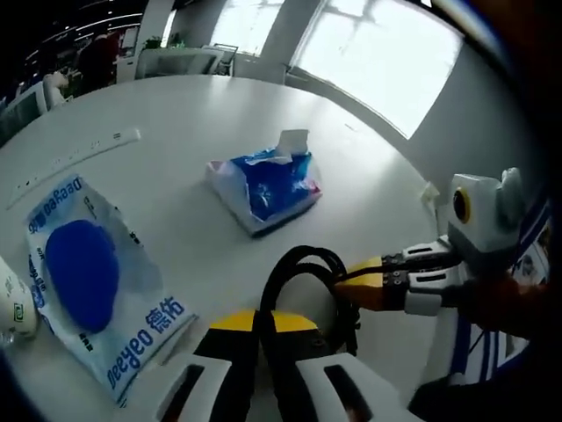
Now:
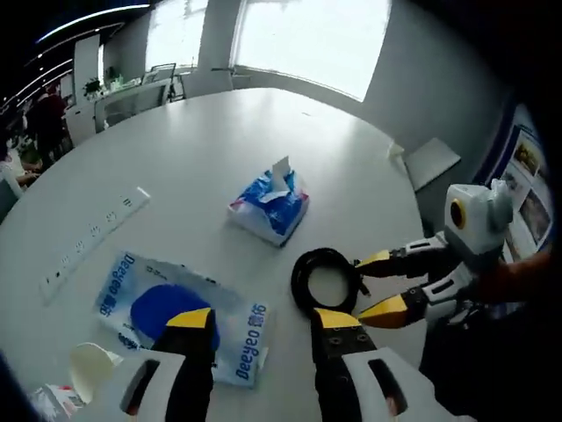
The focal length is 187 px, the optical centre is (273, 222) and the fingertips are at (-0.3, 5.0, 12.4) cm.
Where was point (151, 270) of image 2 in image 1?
[87, 202]
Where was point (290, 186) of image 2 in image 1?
[298, 169]
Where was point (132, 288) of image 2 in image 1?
[65, 215]
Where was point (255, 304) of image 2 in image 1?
[171, 298]
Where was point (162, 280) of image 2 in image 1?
[91, 217]
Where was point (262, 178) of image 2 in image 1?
[267, 150]
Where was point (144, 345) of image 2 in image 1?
[43, 279]
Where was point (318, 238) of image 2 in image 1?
[314, 241]
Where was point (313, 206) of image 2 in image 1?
[325, 209]
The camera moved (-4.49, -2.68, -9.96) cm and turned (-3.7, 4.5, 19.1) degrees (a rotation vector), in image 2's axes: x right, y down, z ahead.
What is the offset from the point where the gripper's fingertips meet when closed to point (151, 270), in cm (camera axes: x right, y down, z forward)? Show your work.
Match in image 1: (87, 202)
Lens distortion: too large to triangulate
Depth ~ 21.6 cm
Right of the camera ~ -17.1 cm
Down from the camera ~ 6.7 cm
From the fingertips = (right, down, depth) - fingertips = (-17.1, 6.7, 21.6) - (-0.3, 5.0, 12.4) = (-16.8, 1.7, 9.2) cm
Would closing now pinch that exact spot? no
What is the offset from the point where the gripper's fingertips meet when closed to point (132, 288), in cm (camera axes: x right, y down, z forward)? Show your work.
Match in image 1: (65, 215)
Lens distortion: too large to triangulate
Depth ~ 19.1 cm
Right of the camera ~ -19.3 cm
Down from the camera ~ 9.0 cm
From the fingertips = (right, down, depth) - fingertips = (-19.3, 9.0, 19.1) - (-0.3, 5.0, 12.4) = (-19.0, 4.0, 6.7) cm
Would closing now pinch that exact spot? no
